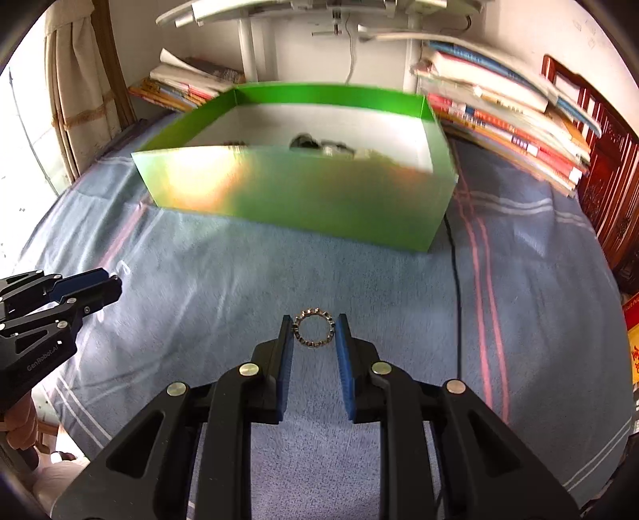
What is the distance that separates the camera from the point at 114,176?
0.982ft

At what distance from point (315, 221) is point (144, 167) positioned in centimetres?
17.2

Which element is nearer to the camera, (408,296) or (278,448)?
(278,448)

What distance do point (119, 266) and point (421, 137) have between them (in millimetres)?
356

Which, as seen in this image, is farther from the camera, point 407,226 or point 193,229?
point 193,229

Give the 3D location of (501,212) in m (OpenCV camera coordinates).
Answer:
(0.200, -0.051, 0.206)

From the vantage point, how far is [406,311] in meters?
0.153

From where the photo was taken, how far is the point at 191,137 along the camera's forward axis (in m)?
0.244

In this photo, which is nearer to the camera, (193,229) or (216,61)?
(193,229)

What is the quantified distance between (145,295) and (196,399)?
14.2cm

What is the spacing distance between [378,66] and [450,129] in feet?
0.898

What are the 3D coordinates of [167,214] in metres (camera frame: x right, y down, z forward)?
(-0.156, -0.048, 0.223)

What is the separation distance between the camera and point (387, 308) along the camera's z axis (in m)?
0.155

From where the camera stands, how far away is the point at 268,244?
19.2cm

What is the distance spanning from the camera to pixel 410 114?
259 mm

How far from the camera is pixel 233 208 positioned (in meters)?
0.199

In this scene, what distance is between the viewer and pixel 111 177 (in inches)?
11.81
